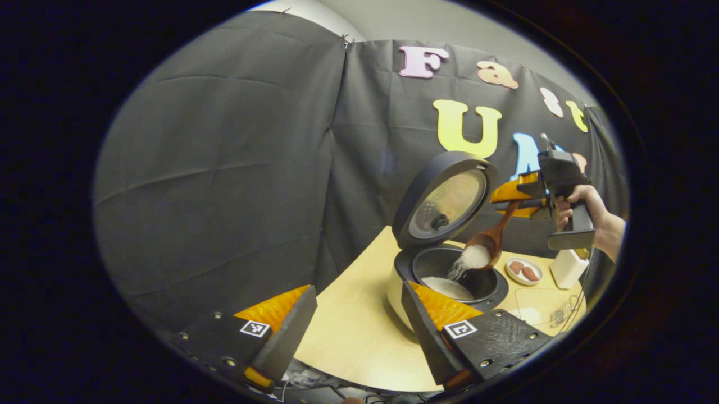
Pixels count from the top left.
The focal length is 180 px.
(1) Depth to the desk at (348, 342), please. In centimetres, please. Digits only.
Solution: 29.8
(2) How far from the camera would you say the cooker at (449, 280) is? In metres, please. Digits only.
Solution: 0.455
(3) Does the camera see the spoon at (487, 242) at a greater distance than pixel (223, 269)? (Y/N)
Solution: N
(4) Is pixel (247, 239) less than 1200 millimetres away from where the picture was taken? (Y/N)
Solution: Y
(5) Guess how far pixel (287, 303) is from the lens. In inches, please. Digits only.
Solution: 4.0
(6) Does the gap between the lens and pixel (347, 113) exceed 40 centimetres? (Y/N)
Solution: Y
